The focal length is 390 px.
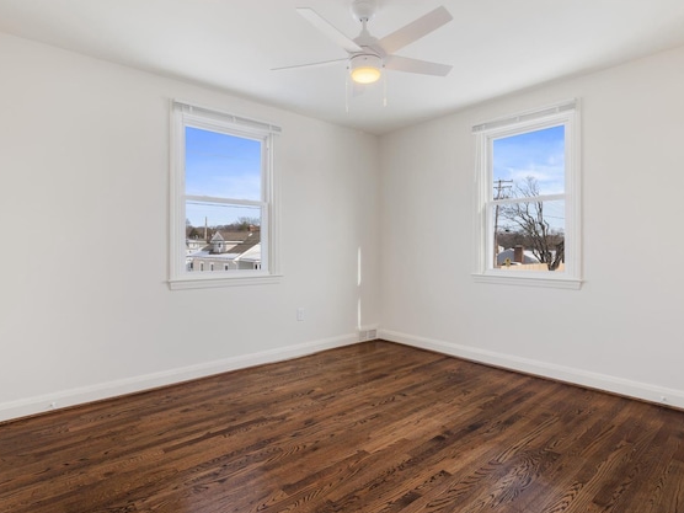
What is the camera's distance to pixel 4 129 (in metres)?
2.80

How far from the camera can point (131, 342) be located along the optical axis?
332cm

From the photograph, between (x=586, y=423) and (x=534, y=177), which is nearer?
(x=586, y=423)

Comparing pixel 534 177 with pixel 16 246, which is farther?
pixel 534 177

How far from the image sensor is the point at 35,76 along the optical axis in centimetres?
290

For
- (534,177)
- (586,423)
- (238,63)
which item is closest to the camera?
(586,423)

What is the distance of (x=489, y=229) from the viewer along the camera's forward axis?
4130mm

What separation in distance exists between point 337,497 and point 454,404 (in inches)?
56.3

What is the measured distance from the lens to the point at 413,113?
433 cm

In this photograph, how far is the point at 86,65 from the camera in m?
3.10

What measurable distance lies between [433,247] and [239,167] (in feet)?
7.60

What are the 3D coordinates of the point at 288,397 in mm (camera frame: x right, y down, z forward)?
(-425, 1133, 3184)

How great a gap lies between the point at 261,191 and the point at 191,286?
1225 millimetres

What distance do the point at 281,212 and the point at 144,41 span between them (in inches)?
75.5

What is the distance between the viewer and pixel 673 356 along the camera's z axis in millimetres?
2877

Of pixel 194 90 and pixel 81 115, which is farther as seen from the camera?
pixel 194 90

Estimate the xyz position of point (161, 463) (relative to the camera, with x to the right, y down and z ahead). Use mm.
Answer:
(-998, 1148, 2235)

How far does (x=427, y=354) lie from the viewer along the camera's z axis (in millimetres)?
4419

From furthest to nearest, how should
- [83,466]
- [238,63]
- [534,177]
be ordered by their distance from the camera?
[534,177]
[238,63]
[83,466]

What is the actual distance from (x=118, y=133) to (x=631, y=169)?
4110 millimetres

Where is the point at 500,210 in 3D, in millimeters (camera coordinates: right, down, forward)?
(1656, -475, 4071)

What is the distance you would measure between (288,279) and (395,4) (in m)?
2.81

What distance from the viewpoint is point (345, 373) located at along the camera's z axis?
12.4 ft
